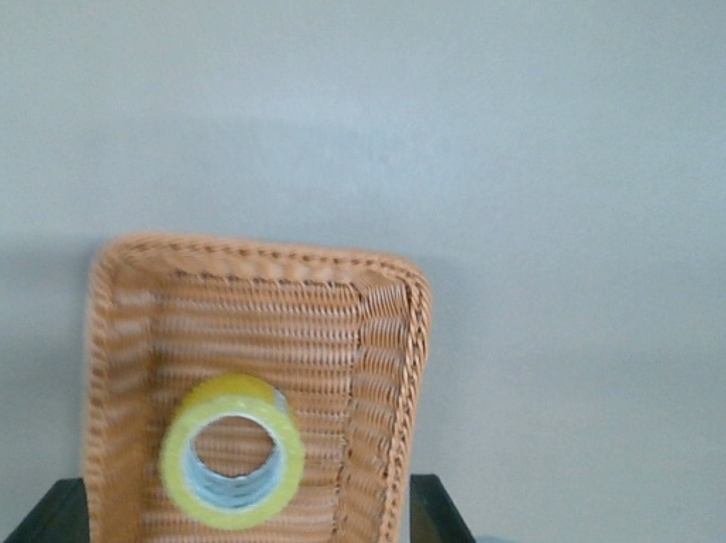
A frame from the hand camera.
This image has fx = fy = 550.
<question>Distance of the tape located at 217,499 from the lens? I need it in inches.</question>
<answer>17.0 inches</answer>
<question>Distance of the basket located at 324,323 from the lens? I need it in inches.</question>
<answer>17.5 inches</answer>
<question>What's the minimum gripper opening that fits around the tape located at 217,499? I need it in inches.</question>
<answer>4.2 inches</answer>
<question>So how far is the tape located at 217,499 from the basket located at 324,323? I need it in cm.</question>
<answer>16.4 centimeters</answer>
